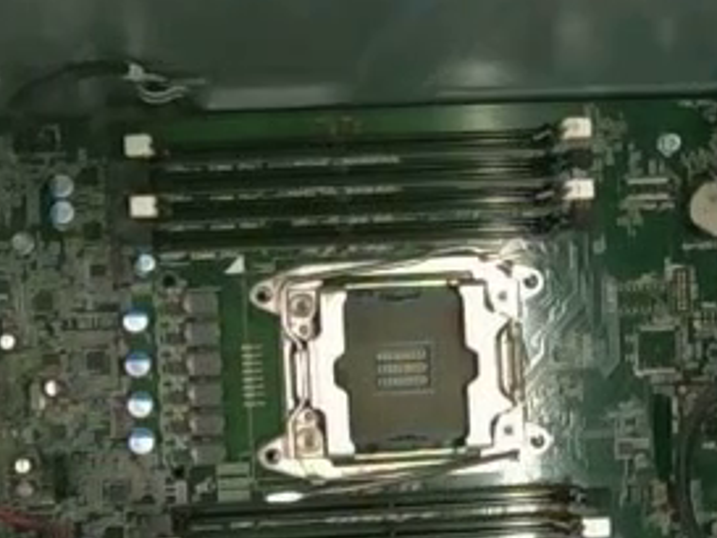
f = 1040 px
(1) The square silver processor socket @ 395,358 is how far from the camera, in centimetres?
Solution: 36.5cm from the camera.
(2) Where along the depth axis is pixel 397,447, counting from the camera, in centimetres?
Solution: Depth: 36.1cm.
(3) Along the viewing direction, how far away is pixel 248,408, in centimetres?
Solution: The depth is 35.5cm.
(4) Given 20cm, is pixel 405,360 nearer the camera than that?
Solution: No.
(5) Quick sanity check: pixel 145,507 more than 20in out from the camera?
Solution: No.
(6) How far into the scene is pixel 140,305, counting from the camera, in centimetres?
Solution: 35.1cm from the camera.
